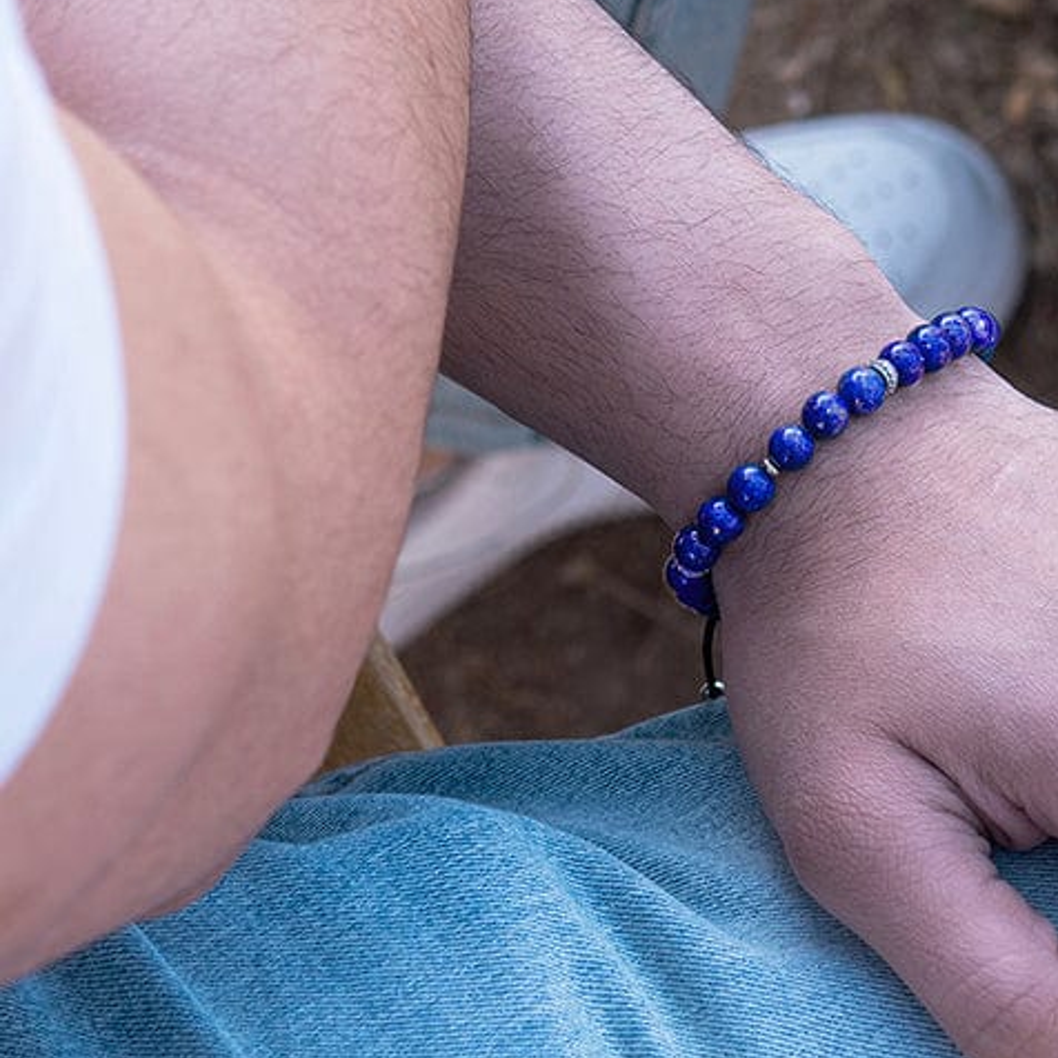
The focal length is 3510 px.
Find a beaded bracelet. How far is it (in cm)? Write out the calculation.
Position in the image: (803, 447)
Endpoints: (670, 590), (976, 305)
Size in the image = √((976 − 670)² + (590 − 305)²) = 418 px
Actual size ≈ 7.6 cm
Depth = focal length × actual size / size in the image = 3510 × 7.6 / 418 = 63.8 cm
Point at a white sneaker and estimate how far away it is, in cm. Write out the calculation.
Position in the image: (850, 178)
Endpoints: (383, 610), (983, 152)
Size in the image = √((983 − 383)² + (610 − 152)²) = 755 px
Actual size ≈ 21.4 cm
Depth = focal length × actual size / size in the image = 3510 × 21.4 / 755 = 99.5 cm
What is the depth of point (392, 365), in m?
0.519
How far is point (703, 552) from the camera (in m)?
0.644
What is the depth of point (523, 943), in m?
0.592
